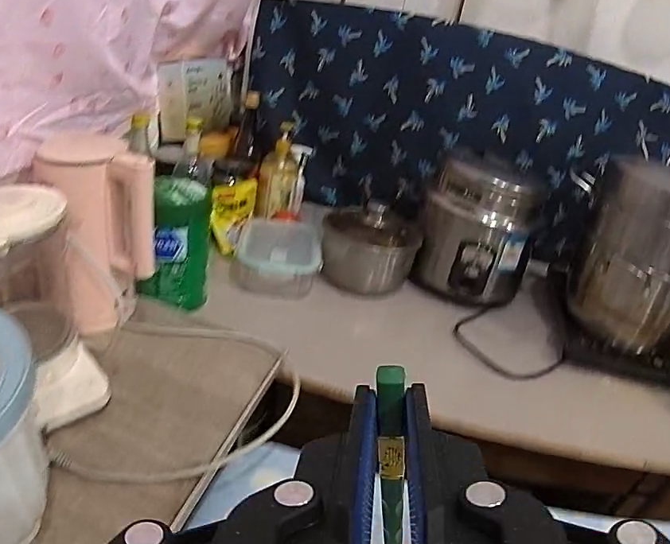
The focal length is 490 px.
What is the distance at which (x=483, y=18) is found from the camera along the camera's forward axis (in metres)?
1.012

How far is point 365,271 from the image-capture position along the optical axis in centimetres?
87.3

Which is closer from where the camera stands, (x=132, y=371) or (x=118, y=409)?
(x=118, y=409)

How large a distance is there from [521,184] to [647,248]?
0.256 m

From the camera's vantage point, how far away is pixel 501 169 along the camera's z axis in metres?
0.867

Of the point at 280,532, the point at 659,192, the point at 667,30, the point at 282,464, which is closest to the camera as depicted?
the point at 280,532

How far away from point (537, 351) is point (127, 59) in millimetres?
886

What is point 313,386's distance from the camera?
666mm

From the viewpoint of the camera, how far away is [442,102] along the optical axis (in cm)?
102.8

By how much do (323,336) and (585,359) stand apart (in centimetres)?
46.3

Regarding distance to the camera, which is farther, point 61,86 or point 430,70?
point 430,70

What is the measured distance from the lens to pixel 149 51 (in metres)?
0.831

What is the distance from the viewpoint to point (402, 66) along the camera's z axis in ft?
3.345

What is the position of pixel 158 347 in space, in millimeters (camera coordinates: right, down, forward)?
(-239, 100, 626)

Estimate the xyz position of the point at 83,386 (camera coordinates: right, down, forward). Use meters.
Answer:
(-0.291, 0.128, 0.497)

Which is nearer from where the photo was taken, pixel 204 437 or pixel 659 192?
pixel 204 437

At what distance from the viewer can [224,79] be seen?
42.53 inches

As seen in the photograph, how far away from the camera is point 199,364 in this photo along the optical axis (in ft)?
2.001

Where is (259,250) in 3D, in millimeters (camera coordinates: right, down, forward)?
(-130, -38, 838)

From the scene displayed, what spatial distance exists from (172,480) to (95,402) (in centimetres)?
12.8

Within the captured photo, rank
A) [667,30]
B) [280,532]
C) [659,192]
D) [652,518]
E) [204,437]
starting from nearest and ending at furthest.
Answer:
[280,532] < [204,437] < [659,192] < [652,518] < [667,30]

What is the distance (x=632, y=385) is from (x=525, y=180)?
433 mm

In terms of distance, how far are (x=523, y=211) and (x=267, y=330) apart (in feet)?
1.617
